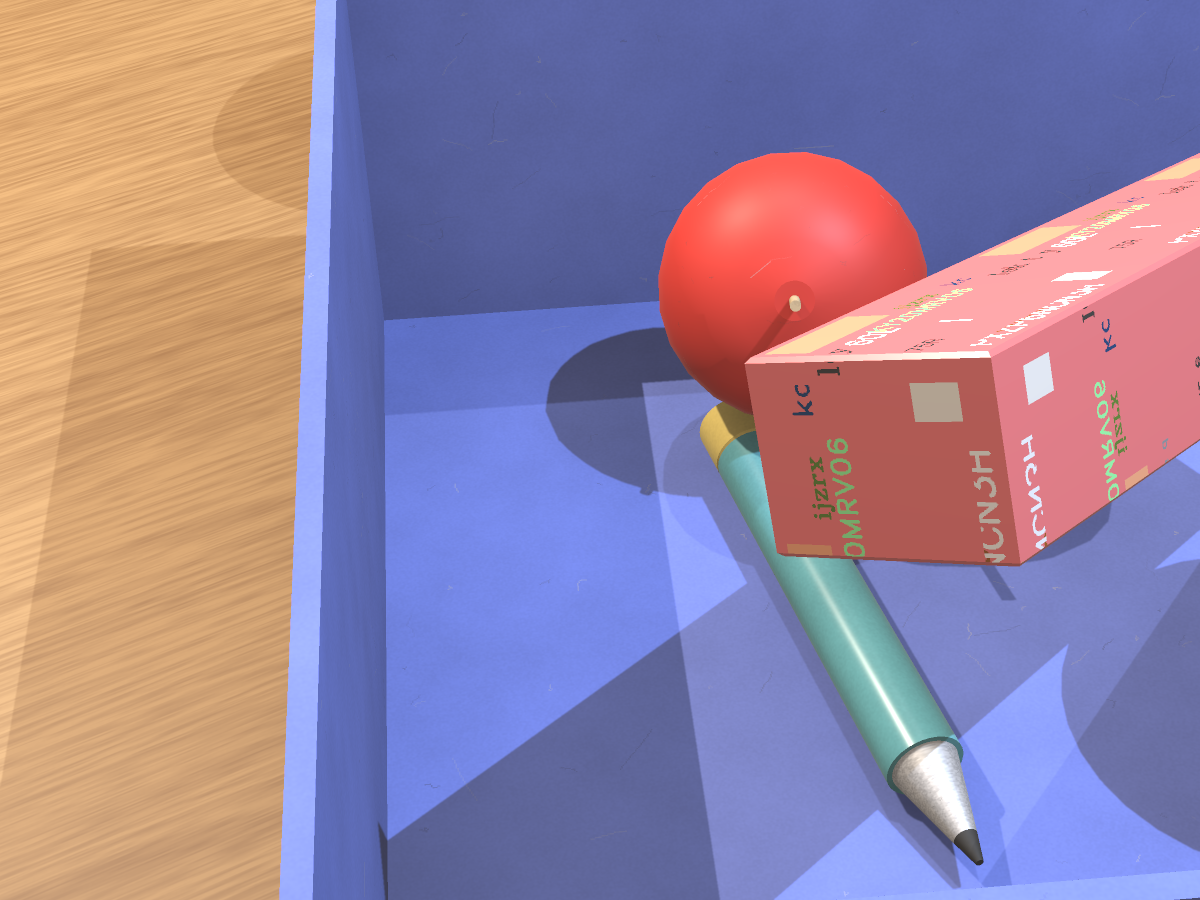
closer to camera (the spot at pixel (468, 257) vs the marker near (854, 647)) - the marker near (854, 647)
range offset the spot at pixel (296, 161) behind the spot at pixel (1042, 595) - 15.7 cm
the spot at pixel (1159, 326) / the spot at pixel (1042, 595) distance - 15.4 cm
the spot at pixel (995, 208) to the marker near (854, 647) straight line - 16.3 cm
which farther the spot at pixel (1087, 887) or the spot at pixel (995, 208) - the spot at pixel (995, 208)
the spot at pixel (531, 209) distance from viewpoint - 56.3 cm
